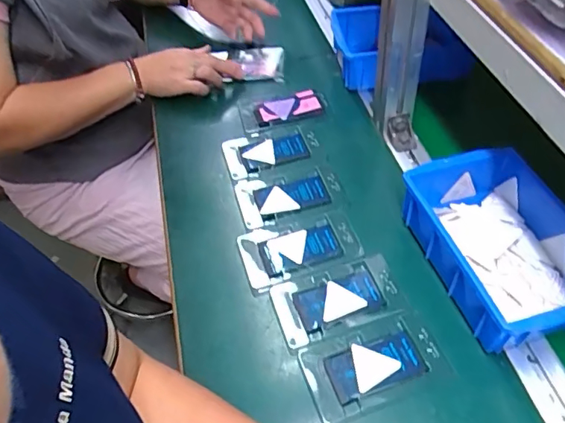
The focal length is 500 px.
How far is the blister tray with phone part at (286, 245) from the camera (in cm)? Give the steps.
Endpoints: (243, 266), (351, 227)
Actual size ≈ 12.7 cm
Size in the image = √((351 - 243)² + (266 - 227)²) = 115 px
Distance = focal length · actual size / size in the image = 500 · 12.7 / 115 = 55.2 cm
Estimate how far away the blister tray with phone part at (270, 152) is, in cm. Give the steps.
Endpoints: (226, 164), (303, 138)
Actual size ≈ 10.9 cm
Size in the image = √((303 - 226)² + (164 - 138)²) = 81 px
Distance = focal length · actual size / size in the image = 500 · 10.9 / 81 = 67.3 cm
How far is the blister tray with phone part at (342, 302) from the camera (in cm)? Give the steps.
Endpoints: (277, 319), (390, 277)
Actual size ≈ 12.3 cm
Size in the image = √((390 - 277)² + (319 - 277)²) = 121 px
Distance = focal length · actual size / size in the image = 500 · 12.3 / 121 = 50.8 cm
